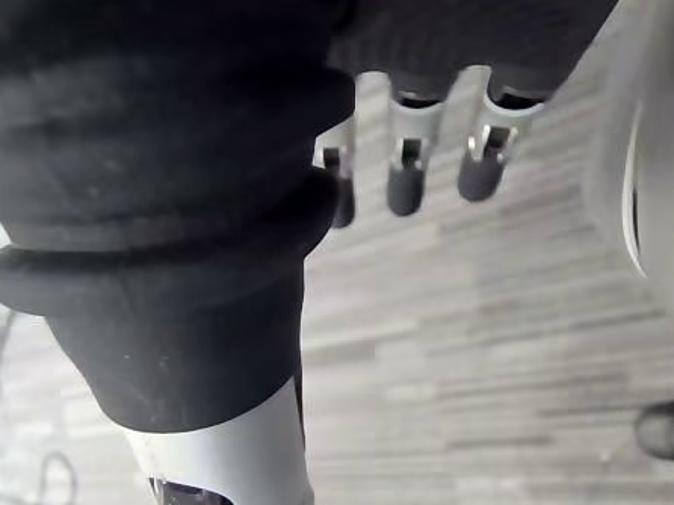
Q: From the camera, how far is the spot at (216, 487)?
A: 7.0 centimetres
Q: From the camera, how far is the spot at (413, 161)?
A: 19.1 centimetres
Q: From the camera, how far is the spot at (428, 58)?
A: 10.1 centimetres
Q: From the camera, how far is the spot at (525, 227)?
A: 61.4 centimetres
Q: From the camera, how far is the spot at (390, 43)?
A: 9.3 centimetres
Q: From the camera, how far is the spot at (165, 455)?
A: 6.8 centimetres
